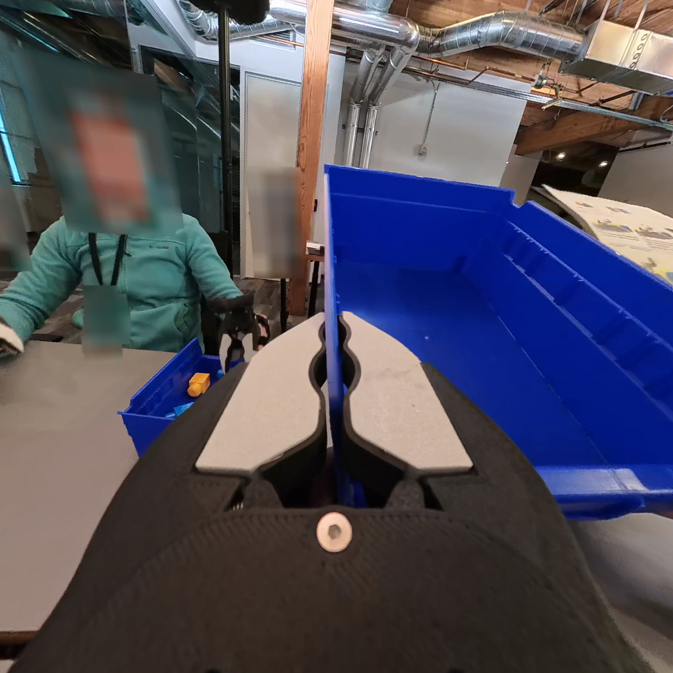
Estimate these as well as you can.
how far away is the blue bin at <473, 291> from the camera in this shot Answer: 12.8in, roughly.
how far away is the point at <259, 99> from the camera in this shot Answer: 132.6in, roughly.
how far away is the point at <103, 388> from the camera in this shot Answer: 24.5in, roughly.
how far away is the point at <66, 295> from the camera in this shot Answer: 32.4in, roughly.
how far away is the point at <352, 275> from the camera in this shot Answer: 12.5in, roughly.
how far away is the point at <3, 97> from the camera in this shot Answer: 153.8in, roughly.
